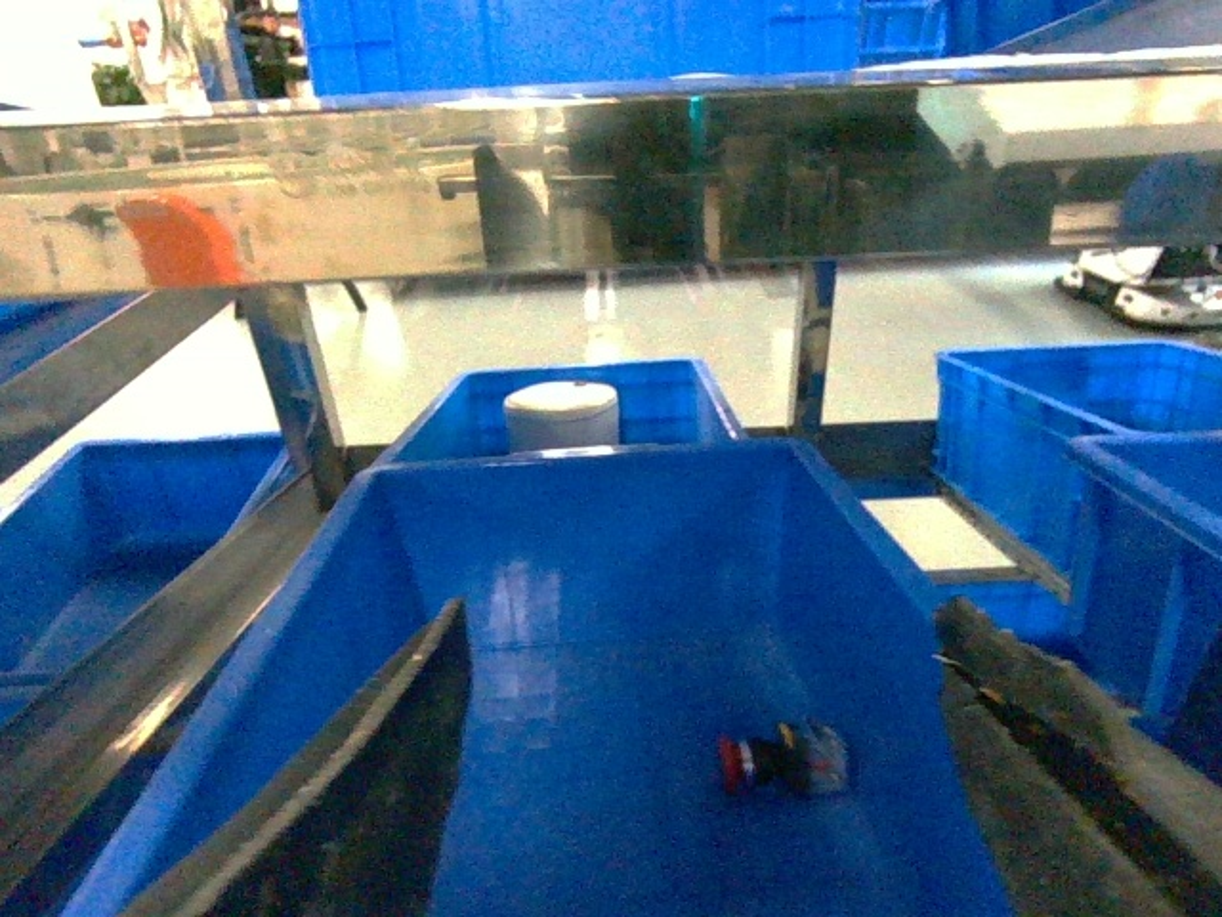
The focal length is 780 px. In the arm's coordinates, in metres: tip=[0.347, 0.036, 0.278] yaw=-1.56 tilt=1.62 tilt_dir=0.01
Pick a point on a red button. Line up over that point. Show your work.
Red button: pixel (783, 759)
Going straight down, the gripper lands: below the image
Error right in the image ≈ 0.076 m
Error up in the image ≈ 0.278 m
Image right, in the arm's axes = (cos(yaw), sin(yaw)) = (cos(-1.56), sin(-1.56)) = (0.011, -1.000)
Image up, in the arm's axes = (-sin(yaw), cos(yaw)) = (1.000, 0.011)
Move = error right × image right + error up × image up = 0.076 × (0.011, -1.000) + 0.278 × (1.000, 0.011) = (0.279, -0.073) m
Target = tip + move = (0.347, 0.036) + (0.279, -0.073) = (0.626, -0.037) m
Length of the move = √(0.279² + (-0.073)²) = 0.288 m
Lined up to begin with (within 0.02 m)? 0.288 ≥ 0.02, so no
